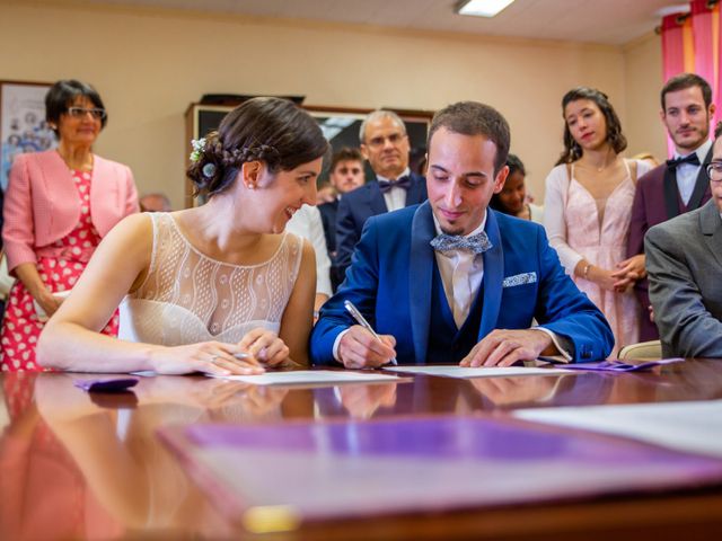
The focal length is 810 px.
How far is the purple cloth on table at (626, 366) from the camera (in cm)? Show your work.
Edge pixels: (554, 366), (679, 362)
Real size ~ 21.3 cm
Apparent size = sqrt((679 - 554)**2 + (366 - 362)**2) = 125 px
Distance = focal length * real size / apparent size = 810 * 21.3 / 125 = 138.0 cm
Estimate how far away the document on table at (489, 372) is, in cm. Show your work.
Edge pixels: (384, 370), (574, 372)
Real size ~ 31.5 cm
Apparent size = sqrt((574 - 384)**2 + (372 - 370)**2) = 190 px
Distance = focal length * real size / apparent size = 810 * 31.5 / 190 = 134.3 cm
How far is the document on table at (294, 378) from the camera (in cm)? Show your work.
Edge pixels: (229, 380), (397, 375)
Real size ~ 25.6 cm
Apparent size = sqrt((397 - 229)**2 + (380 - 375)**2) = 168 px
Distance = focal length * real size / apparent size = 810 * 25.6 / 168 = 123.4 cm
